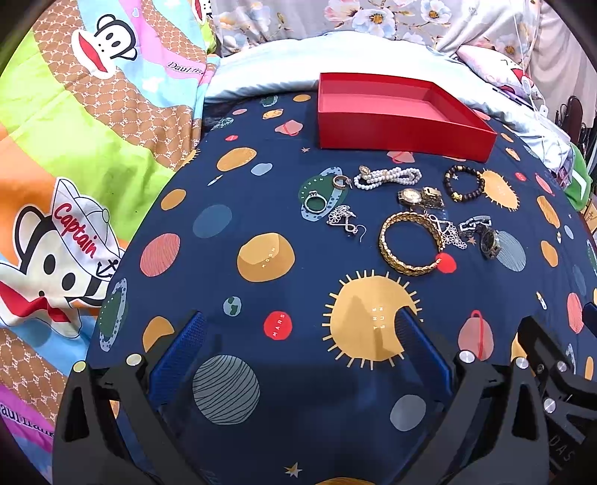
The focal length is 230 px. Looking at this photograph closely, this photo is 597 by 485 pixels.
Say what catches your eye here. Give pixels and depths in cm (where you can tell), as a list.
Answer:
- cartoon monkey blanket (75, 168)
- steel watch (483, 235): 16.1 cm
- pearl bracelet (386, 177)
- gold watch (420, 196): 19.3 cm
- empty red box (403, 116): 20.7 cm
- gold bangle (409, 244)

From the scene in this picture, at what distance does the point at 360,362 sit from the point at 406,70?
680mm

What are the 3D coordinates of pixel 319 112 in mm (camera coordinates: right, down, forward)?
(22, -141, 222)

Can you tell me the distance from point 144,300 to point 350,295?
0.170 meters

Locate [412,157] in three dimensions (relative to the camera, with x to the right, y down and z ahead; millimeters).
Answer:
(137, -102, 239)

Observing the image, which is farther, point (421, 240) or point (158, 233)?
point (158, 233)

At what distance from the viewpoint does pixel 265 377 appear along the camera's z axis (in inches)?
4.88

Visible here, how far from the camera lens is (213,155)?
0.288 metres

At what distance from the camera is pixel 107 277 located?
0.219m

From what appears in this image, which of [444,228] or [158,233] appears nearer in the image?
[444,228]

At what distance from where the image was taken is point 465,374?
0.173ft

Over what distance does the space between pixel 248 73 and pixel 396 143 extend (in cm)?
43.4

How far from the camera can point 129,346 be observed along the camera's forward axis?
0.447ft

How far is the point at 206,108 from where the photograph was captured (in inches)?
16.73

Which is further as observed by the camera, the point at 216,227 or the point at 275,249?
the point at 216,227

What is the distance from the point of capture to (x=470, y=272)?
0.150 m

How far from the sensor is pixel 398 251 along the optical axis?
17.0 centimetres

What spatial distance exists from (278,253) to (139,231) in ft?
0.555
